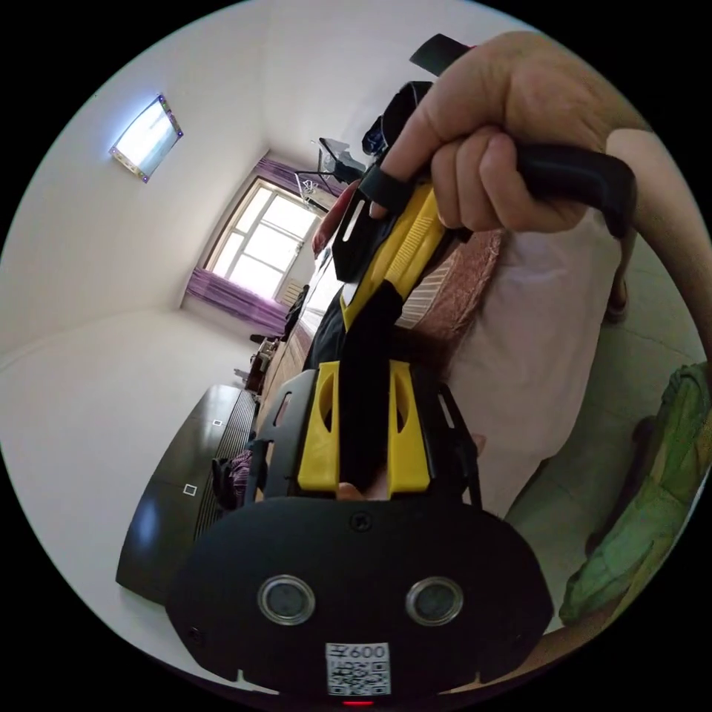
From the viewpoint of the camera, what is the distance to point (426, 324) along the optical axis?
0.892 feet

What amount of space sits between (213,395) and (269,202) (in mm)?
5347

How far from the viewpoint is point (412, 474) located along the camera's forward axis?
6.5cm

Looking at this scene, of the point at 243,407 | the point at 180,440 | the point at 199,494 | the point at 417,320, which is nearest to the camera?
the point at 417,320

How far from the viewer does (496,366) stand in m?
0.20

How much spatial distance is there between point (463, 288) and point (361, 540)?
26.8 cm

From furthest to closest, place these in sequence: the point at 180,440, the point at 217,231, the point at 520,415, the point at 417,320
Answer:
1. the point at 217,231
2. the point at 180,440
3. the point at 417,320
4. the point at 520,415

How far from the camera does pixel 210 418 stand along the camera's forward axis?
2096 millimetres

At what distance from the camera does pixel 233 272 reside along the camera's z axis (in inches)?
189.14

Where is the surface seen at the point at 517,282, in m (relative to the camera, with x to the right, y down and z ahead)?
(0.176, -0.092, 0.186)

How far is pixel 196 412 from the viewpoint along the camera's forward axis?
2.06 m

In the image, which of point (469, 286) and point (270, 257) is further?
point (270, 257)

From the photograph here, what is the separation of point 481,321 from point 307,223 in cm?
635.8

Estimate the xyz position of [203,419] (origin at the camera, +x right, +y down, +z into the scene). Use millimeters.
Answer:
(-1865, 646, 2018)

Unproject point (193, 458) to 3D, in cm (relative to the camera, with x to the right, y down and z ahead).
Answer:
(-156.3, 87.8, 146.3)

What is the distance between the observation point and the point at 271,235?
15.838 ft

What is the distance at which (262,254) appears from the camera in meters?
4.91

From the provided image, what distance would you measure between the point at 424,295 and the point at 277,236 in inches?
243.51

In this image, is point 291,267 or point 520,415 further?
point 291,267

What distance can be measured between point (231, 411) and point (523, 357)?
9.803 ft

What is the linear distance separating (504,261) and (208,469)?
7.415 ft

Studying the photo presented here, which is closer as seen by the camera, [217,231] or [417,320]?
[417,320]

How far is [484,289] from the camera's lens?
0.21 metres
